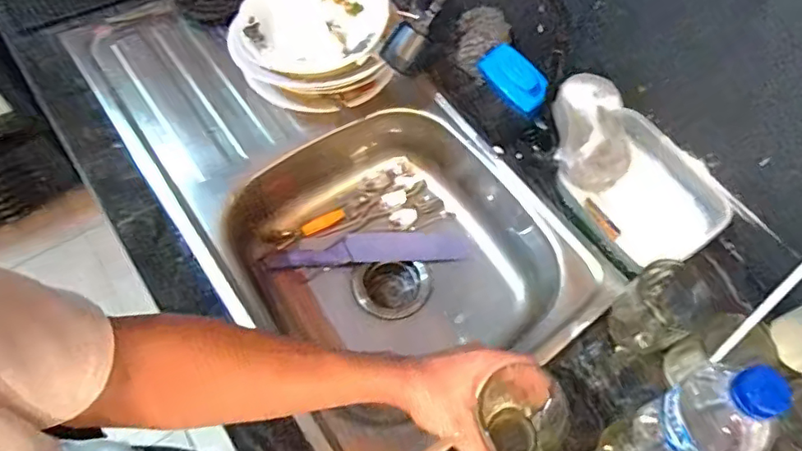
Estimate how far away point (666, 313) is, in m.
0.60
